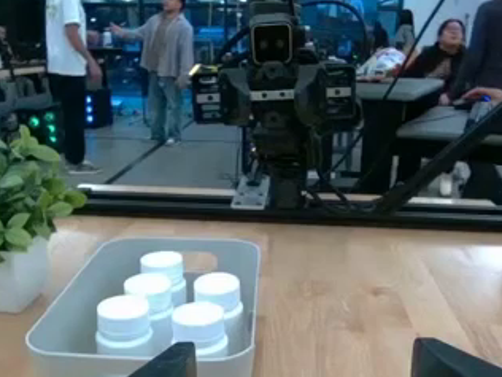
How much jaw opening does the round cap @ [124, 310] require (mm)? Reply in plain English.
About 34 millimeters across.

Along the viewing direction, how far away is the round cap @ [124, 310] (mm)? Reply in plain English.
Around 356 millimeters.

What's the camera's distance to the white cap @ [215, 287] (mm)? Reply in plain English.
Looks like 394 millimeters.

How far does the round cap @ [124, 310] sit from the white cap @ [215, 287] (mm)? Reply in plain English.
Best guess: 73 millimeters.

